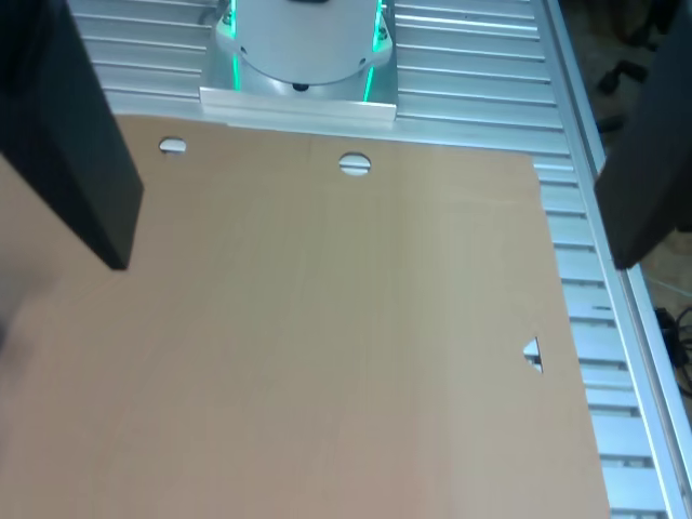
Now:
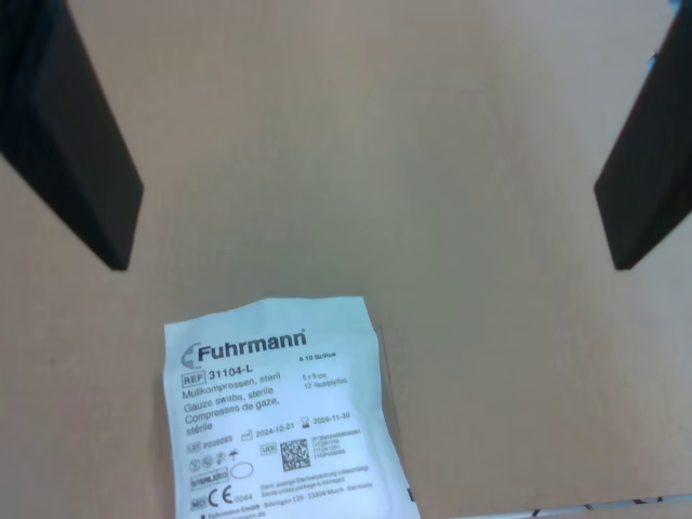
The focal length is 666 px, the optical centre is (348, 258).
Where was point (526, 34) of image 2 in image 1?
[430, 309]
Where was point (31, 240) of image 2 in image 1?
[60, 469]
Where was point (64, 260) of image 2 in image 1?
[77, 485]
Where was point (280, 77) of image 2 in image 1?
[243, 343]
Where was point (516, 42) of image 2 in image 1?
[421, 317]
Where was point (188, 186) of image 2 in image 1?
[163, 432]
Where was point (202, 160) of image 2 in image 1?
[176, 412]
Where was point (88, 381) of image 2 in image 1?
out of view
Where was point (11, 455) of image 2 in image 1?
out of view
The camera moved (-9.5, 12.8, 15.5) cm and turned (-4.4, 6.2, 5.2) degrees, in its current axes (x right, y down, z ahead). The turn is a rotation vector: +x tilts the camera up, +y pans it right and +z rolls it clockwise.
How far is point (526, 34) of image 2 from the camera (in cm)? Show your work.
Match in image 1: (430, 309)
Lens distortion: small
With the camera's turn undone = (430, 309) rotated by (4.4, -6.2, -5.2) degrees = (359, 253)
Disparity in y = 253 - 34 = 219 px
Pixels from centre = 253 - 258 = -5 px
Depth = (focal length · move down - pixels from centre · move ahead) / disparity = (666 · 12.8 - (-5) · 15.5) / 219 = (8524.8 - (-77.5)) / 219 = 8602.3 / 219 = 39.3 cm
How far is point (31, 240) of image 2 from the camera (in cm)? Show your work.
Match in image 1: (60, 469)
Lens distortion: small
With the camera's turn undone = (60, 469) rotated by (4.4, -6.2, -5.2) degrees = (-3, 453)
Disparity in y = 453 - 240 = 213 px
Pixels from centre = 453 - 258 = 195 px
Depth = (focal length · move down - pixels from centre · move ahead) / disparity = (666 · 12.8 - 195 · 15.5) / 213 = (8524.8 - 3022.5) / 213 = 5502.3 / 213 = 25.8 cm
